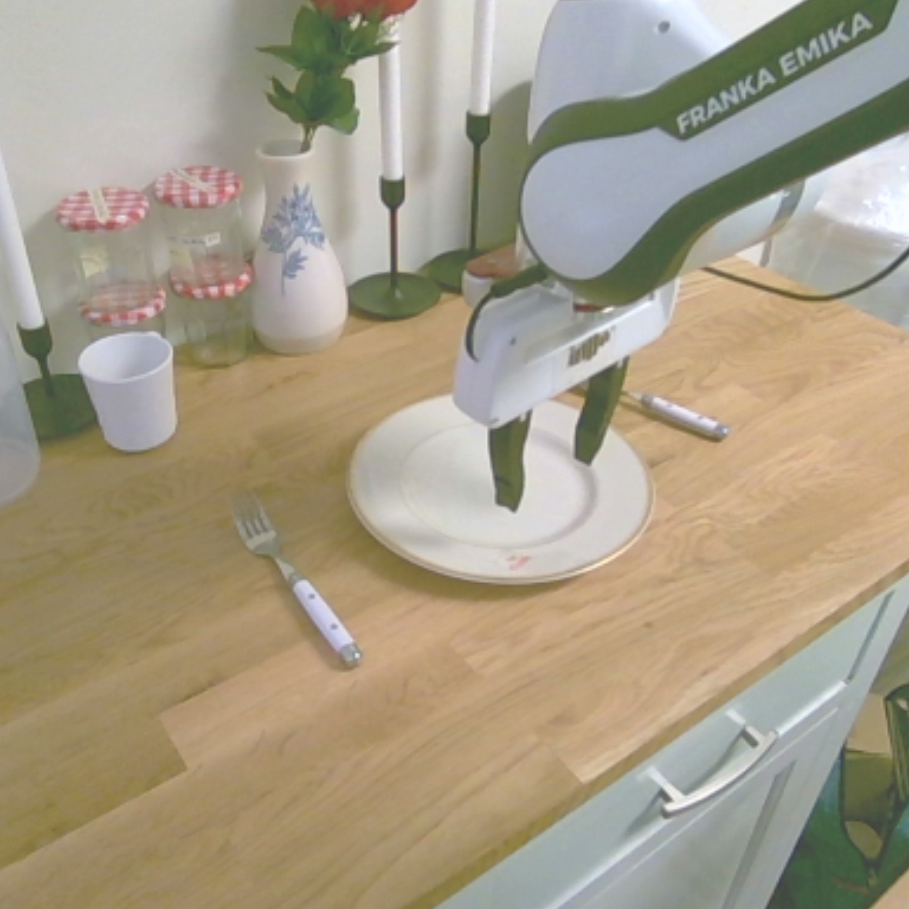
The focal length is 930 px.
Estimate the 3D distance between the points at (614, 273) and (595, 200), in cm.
3.7
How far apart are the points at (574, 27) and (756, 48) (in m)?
0.17
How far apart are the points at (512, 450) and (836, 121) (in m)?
0.34
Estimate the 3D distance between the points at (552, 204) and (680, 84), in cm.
7.9
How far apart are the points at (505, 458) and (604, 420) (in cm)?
10.2
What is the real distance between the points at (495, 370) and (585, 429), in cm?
18.0
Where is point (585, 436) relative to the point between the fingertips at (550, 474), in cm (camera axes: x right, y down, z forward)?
3.0, -3.0, 1.1
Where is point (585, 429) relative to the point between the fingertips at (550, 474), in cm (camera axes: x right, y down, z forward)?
3.0, -3.5, 0.8
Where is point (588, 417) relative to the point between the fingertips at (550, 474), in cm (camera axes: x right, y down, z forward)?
3.0, -4.4, 0.1
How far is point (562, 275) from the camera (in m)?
0.47
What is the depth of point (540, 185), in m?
0.46
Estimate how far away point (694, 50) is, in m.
0.49
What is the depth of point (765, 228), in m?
0.49
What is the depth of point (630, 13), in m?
0.50
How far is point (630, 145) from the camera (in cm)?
41.8
